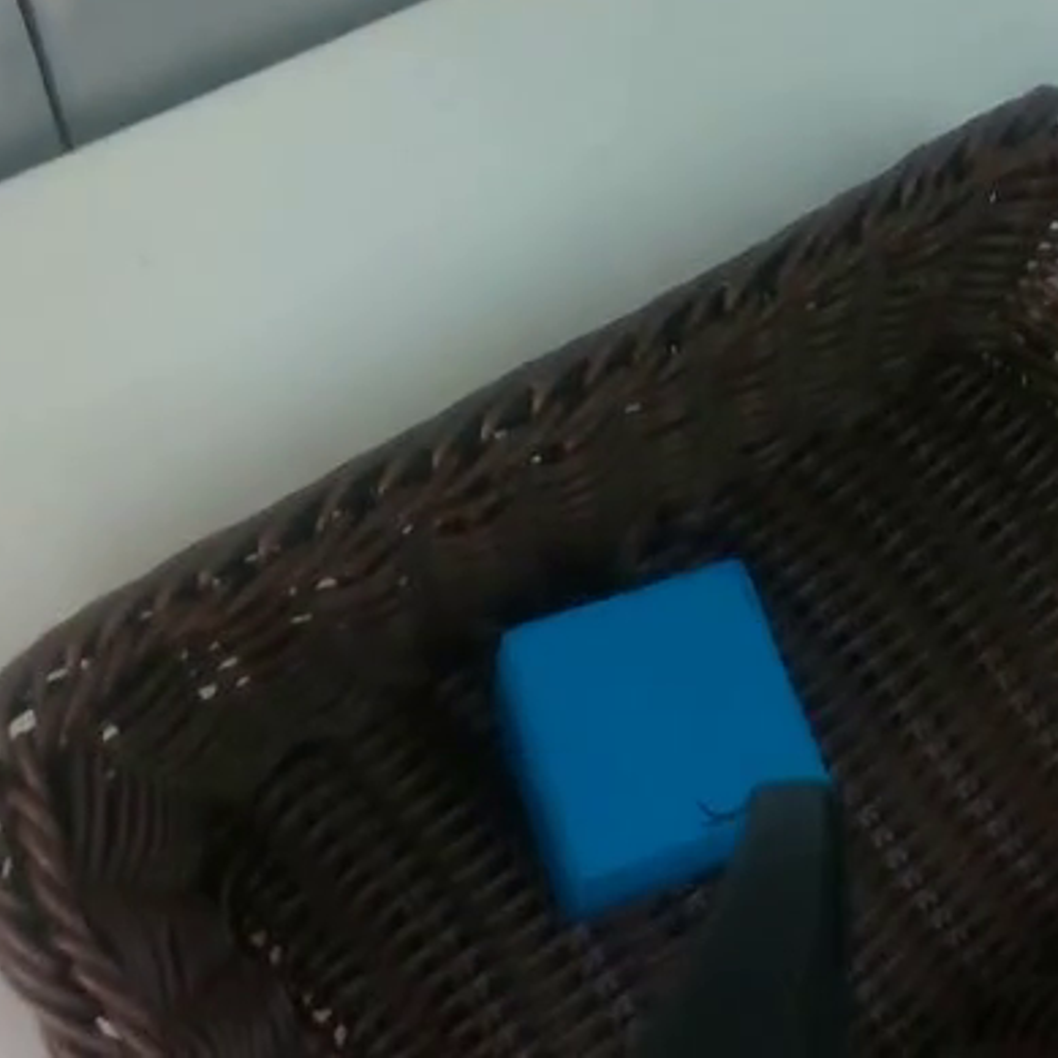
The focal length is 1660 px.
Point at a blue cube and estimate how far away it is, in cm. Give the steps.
Location: (645, 703)
Edges: (607, 598), (705, 875)
Size in pixels = √((705 − 607)² + (875 − 598)²) = 294 px
Actual size ≈ 5.8 cm
Depth = focal length × actual size ÷ size in pixels = 1660 × 5.8 ÷ 294 = 32.7 cm
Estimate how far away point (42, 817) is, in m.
0.283
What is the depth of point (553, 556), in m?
0.361
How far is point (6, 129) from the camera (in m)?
0.422
